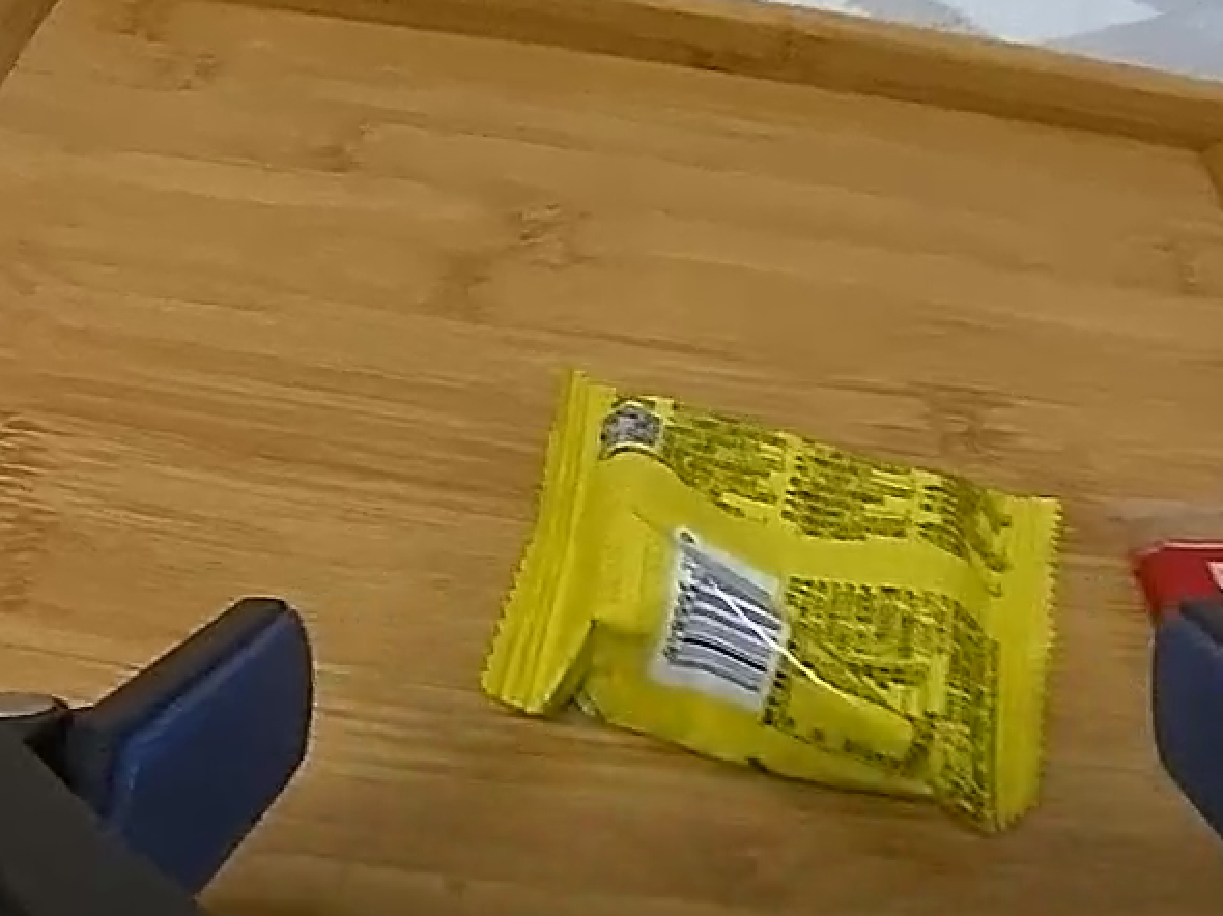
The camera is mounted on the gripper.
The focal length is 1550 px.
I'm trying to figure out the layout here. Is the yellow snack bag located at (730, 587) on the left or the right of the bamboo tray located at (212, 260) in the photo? right
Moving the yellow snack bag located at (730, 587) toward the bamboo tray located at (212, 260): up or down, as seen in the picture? up
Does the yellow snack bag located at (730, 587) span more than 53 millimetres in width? yes
